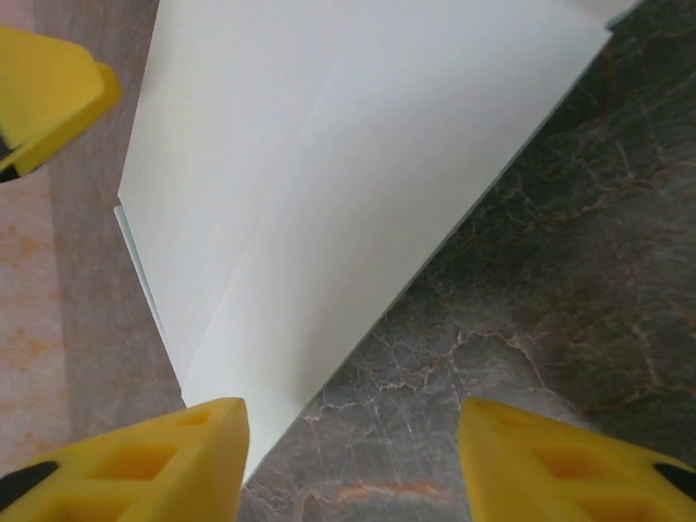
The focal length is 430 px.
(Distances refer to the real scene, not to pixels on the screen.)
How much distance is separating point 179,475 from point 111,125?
342 millimetres

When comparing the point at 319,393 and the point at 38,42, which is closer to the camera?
the point at 38,42

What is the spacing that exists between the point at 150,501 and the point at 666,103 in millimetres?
109

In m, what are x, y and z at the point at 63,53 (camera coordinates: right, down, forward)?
(-0.089, -0.063, 0.130)

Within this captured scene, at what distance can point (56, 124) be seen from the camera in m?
0.128

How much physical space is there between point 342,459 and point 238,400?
0.084m

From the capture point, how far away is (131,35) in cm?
28.7

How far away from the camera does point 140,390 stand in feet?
1.048

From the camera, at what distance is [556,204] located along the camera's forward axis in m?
0.096

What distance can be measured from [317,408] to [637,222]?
0.126 m

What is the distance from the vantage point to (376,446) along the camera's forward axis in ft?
0.468

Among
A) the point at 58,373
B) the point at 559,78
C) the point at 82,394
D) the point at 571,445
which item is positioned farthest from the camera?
the point at 58,373

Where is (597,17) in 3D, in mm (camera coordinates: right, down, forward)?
(50, -49, 86)

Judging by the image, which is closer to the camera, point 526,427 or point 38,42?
point 526,427

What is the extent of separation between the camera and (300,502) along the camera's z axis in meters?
0.177

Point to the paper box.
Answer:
(325, 163)

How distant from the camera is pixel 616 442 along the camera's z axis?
0.232 feet

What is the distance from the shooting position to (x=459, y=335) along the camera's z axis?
117mm
